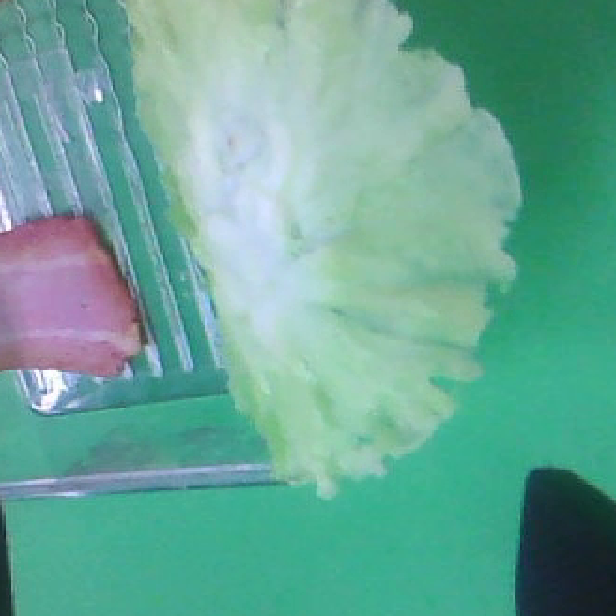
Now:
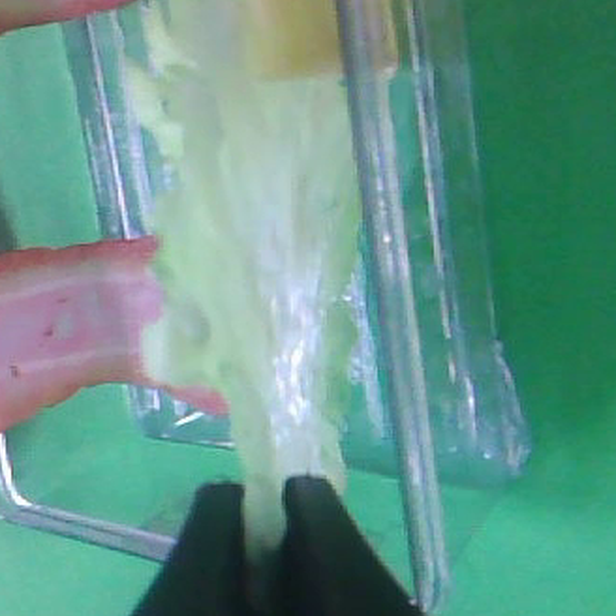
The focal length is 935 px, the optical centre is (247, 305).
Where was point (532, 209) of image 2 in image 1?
hidden
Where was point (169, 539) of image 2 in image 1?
[99, 476]
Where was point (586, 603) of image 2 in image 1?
[446, 458]
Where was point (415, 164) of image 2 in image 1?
hidden
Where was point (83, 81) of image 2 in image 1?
out of view
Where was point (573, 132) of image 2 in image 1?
hidden
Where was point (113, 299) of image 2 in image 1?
out of view
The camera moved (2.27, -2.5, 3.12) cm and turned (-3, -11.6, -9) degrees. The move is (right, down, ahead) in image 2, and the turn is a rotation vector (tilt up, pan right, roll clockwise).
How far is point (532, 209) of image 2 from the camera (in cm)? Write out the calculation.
Match in image 1: hidden, so can't triangulate
Depth by eye ≈ 19.1 cm
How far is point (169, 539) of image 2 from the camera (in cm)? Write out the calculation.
Match in image 1: (99, 476)
Lens distortion: small
With the camera's turn undone = (99, 476) rotated by (3, 11.6, 9) degrees = (269, 414)
Shift in y = 414 − 539 = -125 px
Pixels from centre = 414 − 305 = 109 px
Depth = (focal length × move down − pixels from centre × move ahead) ÷ shift = (935 × (-2.5) − 109 × 3.12) ÷ (-125) = (-2337.5 − 340.08) ÷ (-125) = -2677.58 ÷ (-125) = 21.4 cm
